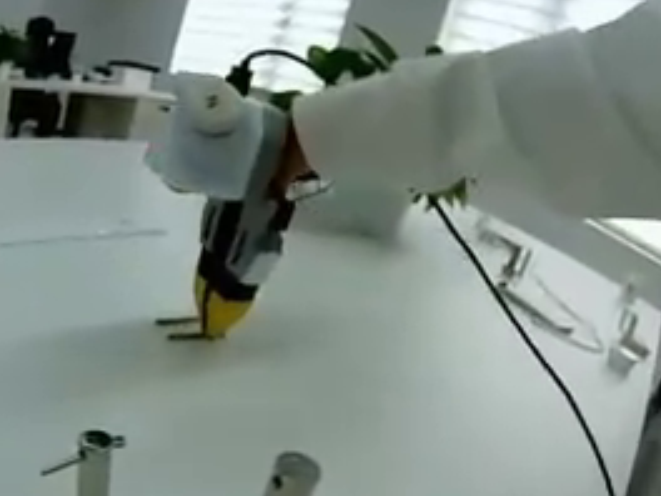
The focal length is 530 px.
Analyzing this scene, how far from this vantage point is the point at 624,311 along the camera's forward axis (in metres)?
1.291

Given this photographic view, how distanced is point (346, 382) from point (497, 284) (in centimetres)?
59.5

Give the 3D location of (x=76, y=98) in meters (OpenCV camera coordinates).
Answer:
(-1.803, -1.194, 3.526)

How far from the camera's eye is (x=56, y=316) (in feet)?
1.209

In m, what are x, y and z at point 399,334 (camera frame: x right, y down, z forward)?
(0.073, 0.089, 0.551)

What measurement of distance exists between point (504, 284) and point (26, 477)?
2.902 ft

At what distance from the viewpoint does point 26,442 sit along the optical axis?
238 millimetres

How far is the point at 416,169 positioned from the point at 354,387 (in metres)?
0.186

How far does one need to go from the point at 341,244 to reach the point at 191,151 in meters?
0.531

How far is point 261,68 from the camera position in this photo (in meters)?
3.565

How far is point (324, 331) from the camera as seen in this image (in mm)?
495

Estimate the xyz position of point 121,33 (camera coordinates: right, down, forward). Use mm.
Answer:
(-1935, -2221, 4688)

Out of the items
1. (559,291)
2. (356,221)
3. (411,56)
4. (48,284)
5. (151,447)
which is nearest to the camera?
(151,447)

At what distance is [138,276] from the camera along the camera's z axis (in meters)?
0.486

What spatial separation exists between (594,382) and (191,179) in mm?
592

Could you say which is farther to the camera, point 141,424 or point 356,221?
point 356,221

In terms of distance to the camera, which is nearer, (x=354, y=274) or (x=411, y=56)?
(x=354, y=274)

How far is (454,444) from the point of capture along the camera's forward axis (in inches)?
15.02

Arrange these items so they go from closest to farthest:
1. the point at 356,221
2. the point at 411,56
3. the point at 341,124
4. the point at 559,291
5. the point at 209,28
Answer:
the point at 341,124, the point at 356,221, the point at 559,291, the point at 411,56, the point at 209,28

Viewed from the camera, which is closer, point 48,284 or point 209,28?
point 48,284

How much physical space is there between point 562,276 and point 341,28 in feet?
7.529

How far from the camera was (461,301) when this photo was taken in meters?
0.754

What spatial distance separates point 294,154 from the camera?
1.136 feet
